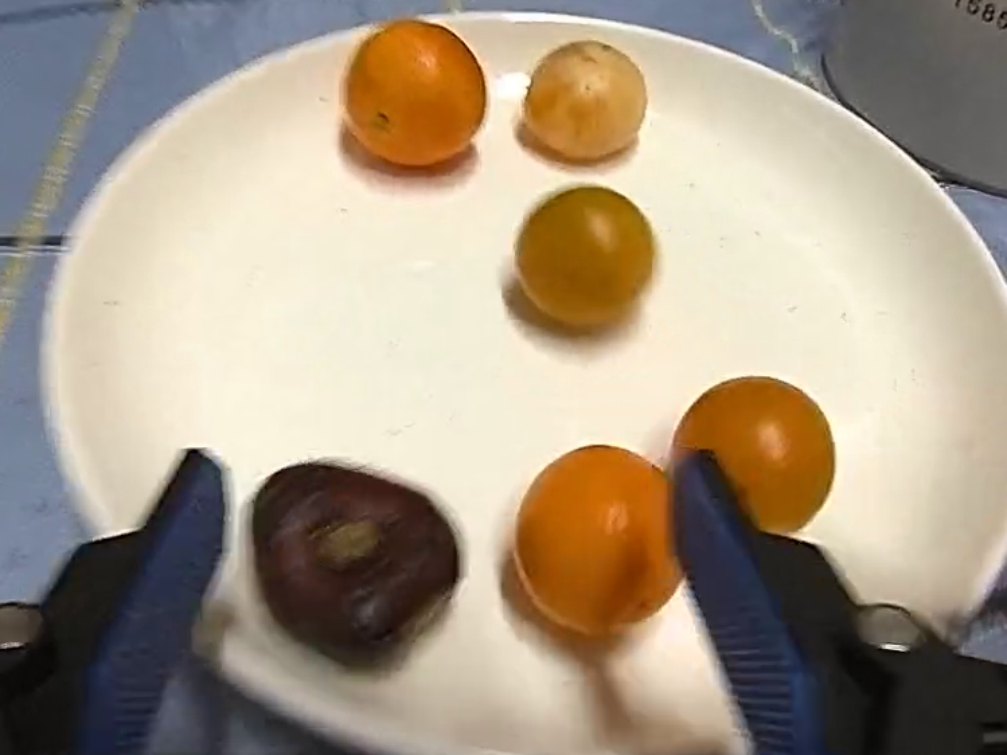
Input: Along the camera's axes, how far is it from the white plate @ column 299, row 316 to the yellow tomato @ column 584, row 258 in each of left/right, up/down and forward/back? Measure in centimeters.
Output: 7.5 cm right, 1.6 cm up, 2.1 cm back
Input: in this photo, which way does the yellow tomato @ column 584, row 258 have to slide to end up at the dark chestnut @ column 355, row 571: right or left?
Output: Left
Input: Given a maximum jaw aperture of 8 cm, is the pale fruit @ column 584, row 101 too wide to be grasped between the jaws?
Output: No
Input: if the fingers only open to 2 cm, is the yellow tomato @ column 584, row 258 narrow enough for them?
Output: No
